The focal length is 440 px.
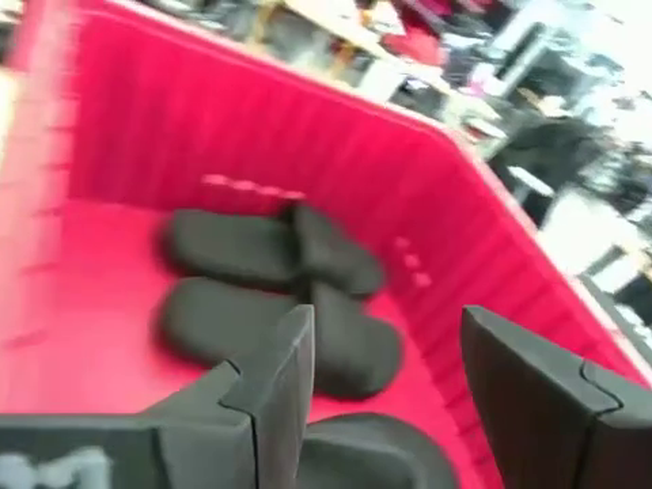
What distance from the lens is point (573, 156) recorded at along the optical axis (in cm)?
241.6

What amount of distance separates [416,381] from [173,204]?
13.30 inches

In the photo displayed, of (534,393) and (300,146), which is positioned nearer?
(534,393)

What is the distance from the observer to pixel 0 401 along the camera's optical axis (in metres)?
0.128

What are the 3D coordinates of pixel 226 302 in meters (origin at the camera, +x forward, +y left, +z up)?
(0.417, 0.093, -0.054)

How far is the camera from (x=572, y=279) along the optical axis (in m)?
0.408

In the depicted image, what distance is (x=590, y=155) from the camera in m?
2.421

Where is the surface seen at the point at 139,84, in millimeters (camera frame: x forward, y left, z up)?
(390, 163, 140)

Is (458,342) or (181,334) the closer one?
(181,334)

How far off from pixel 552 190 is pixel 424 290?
2.202m

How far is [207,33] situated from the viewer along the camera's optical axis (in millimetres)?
400

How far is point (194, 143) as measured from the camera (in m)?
0.449

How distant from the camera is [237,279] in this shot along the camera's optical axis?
0.458 m

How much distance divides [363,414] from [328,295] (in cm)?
11.9

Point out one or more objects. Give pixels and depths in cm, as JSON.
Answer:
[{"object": "black slides", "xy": [260, 294], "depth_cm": 44.8}]

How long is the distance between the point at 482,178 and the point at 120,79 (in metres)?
0.379

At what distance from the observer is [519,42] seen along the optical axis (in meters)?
4.688
